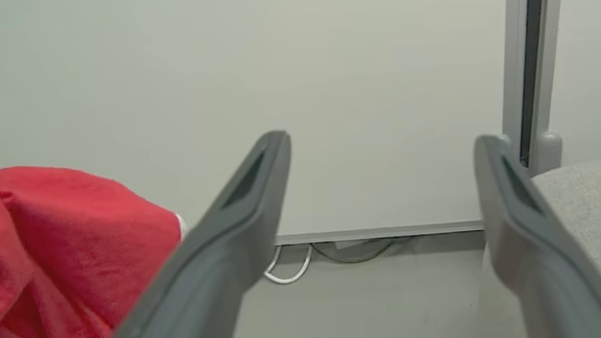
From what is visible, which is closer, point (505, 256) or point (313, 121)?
point (505, 256)

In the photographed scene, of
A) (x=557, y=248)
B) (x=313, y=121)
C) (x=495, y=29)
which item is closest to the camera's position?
(x=557, y=248)

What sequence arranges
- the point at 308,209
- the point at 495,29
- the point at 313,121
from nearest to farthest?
the point at 495,29 < the point at 313,121 < the point at 308,209

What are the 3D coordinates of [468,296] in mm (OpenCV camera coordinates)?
(276, 213, 758)

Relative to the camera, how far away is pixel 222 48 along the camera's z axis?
70.3 cm

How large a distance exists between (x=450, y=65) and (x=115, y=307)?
551 mm

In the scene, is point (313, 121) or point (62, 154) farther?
point (62, 154)

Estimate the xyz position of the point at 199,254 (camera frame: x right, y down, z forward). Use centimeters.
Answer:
(-1.6, 1.4, 8.0)

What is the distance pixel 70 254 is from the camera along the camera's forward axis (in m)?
0.257

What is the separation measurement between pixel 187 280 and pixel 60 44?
0.767m

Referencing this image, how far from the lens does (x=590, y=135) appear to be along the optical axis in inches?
26.83

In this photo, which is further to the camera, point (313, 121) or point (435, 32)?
point (313, 121)

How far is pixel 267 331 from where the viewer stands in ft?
2.591

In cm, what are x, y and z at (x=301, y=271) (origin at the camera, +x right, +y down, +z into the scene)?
(0.4, 18.7, 88.8)

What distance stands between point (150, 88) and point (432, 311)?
1.849 feet

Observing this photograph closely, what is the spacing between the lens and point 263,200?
89 mm

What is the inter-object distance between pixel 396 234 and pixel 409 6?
1.314 ft

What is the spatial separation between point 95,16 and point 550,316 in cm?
76.4

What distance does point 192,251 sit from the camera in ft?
0.266

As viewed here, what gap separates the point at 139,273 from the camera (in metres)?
0.271

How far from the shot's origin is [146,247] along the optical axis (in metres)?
0.273

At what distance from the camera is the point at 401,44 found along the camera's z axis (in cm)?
65.6

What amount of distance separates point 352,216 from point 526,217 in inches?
29.62
